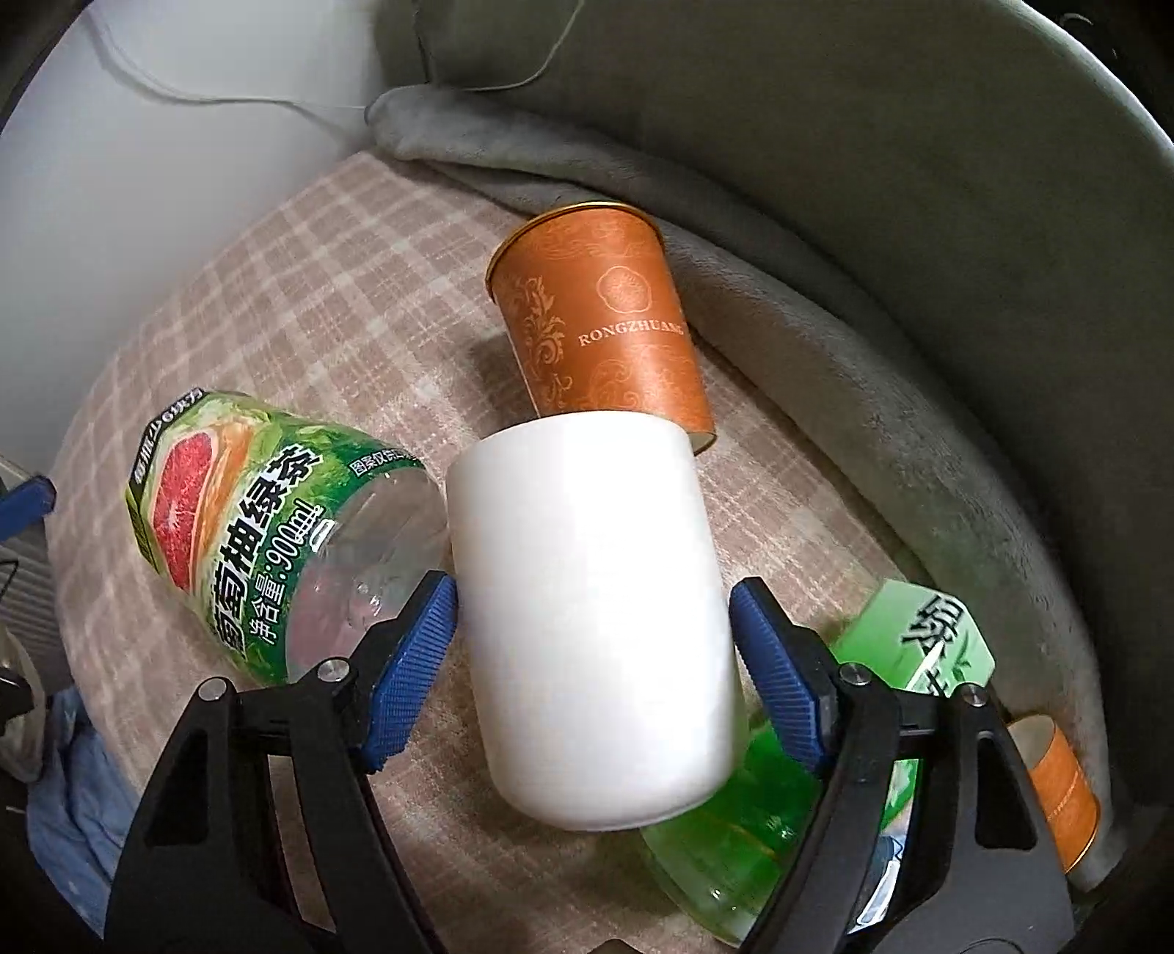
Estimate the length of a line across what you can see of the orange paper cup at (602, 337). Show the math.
Physical size ≈ 5.4 cm
Opposite edges: (518, 364), (683, 313)
Size in pixels = √((683 − 518)² + (364 − 313)²) = 173 px
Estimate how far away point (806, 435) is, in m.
0.171
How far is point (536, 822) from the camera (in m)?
0.121
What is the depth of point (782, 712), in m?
0.075
